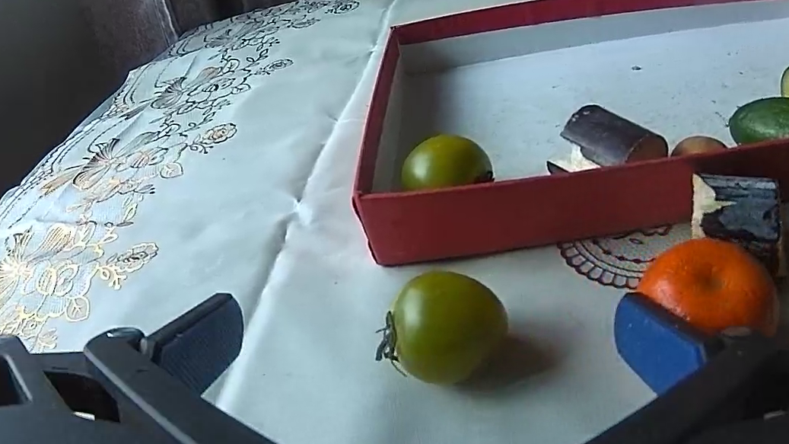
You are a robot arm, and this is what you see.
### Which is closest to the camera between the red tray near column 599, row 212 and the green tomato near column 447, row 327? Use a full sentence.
Checking the red tray near column 599, row 212 against the green tomato near column 447, row 327, the one with less depth is the green tomato.

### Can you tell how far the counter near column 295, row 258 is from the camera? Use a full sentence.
The depth of the counter near column 295, row 258 is 0.237 metres.

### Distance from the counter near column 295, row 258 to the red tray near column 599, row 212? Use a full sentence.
As the crow flies, the red tray near column 599, row 212 to the counter near column 295, row 258 is 0.127 metres.

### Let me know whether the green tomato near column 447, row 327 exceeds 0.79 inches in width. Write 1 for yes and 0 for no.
1

